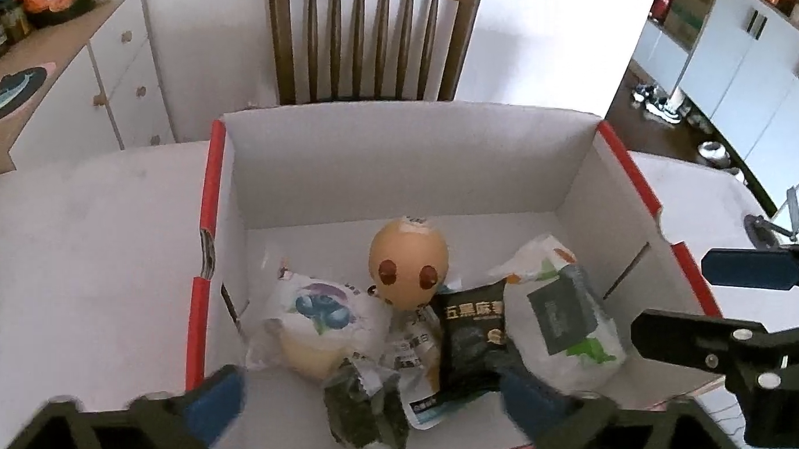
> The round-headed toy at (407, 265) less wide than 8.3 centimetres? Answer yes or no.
yes
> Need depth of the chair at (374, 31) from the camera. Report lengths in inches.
35.4 inches
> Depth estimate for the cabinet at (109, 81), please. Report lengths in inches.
24.5 inches
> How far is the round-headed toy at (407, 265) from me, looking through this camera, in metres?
0.229 metres
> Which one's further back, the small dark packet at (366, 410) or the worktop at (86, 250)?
the worktop
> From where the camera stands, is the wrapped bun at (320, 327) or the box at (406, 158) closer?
the wrapped bun
